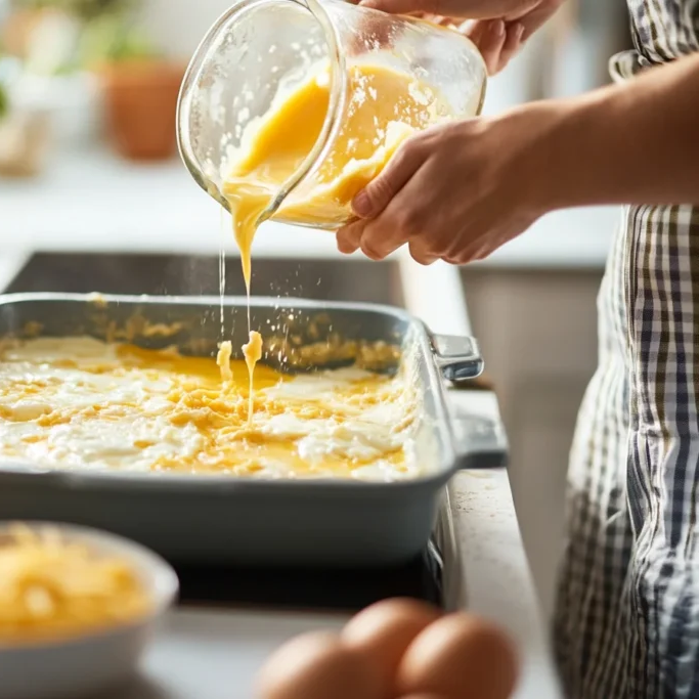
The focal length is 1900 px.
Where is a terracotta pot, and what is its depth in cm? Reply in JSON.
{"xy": [141, 106], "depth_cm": 234.0}
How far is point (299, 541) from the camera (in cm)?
107.5
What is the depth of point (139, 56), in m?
2.390
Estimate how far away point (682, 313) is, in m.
1.250
